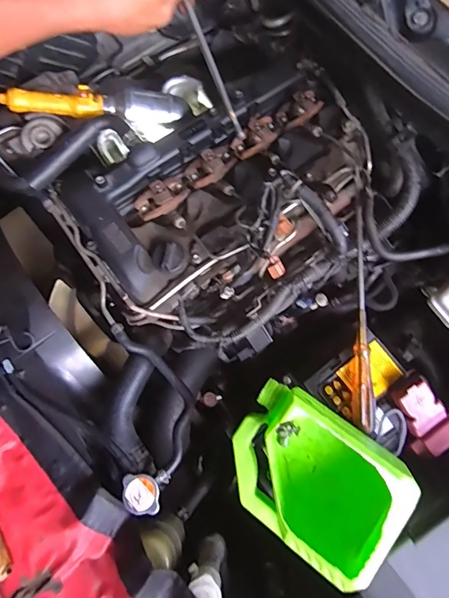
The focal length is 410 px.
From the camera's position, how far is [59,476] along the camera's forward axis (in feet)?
1.900

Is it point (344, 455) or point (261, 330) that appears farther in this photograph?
point (261, 330)

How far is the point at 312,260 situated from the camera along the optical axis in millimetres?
629

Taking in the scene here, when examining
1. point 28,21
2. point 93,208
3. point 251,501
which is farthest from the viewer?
point 93,208

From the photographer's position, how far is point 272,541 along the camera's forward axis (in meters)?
0.626

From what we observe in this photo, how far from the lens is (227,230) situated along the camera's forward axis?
0.621m

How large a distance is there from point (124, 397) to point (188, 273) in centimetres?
20.4

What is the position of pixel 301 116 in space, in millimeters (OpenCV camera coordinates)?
(134, -319, 667)

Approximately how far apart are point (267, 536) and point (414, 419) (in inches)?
10.68

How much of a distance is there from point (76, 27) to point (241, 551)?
695 millimetres

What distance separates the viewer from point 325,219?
22.53 inches

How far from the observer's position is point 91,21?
1.061ft

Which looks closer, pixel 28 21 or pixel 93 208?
pixel 28 21

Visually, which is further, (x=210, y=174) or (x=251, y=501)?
(x=210, y=174)

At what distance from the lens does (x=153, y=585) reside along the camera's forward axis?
0.529 m

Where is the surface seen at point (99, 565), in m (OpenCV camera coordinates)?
(-0.157, 0.336, 0.574)

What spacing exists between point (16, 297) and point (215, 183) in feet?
1.158

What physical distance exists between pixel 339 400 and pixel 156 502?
27.9cm

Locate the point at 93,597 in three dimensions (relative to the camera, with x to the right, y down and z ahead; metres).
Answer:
(-0.159, 0.364, 0.561)

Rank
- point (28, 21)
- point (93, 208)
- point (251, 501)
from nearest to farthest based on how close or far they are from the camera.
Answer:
1. point (28, 21)
2. point (251, 501)
3. point (93, 208)

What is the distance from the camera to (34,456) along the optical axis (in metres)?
0.586

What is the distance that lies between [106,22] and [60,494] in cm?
55.5

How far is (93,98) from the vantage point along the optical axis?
2.172 ft
